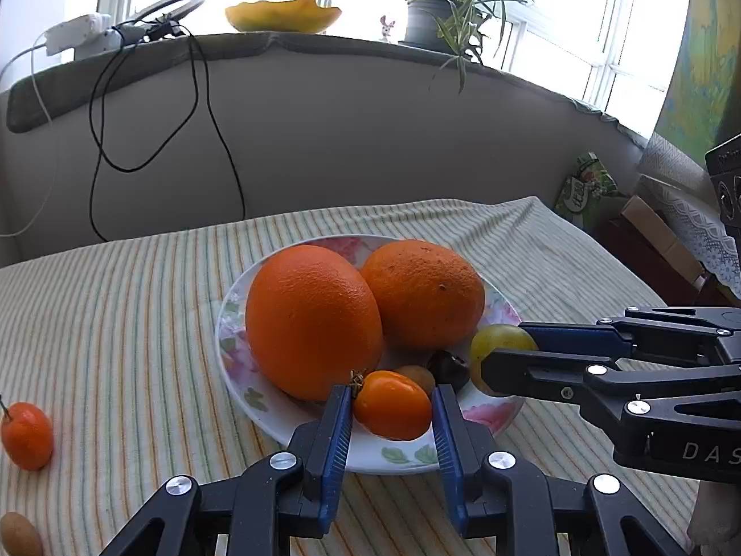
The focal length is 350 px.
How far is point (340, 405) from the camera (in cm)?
10.5
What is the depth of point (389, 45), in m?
0.426
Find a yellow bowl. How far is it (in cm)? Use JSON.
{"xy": [283, 15], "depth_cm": 34.7}
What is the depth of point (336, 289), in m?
0.148
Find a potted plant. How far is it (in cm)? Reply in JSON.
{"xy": [445, 12], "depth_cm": 39.3}
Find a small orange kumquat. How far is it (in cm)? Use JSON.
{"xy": [394, 405], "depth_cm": 11.1}
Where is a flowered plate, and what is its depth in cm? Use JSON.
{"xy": [232, 325], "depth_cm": 17.1}
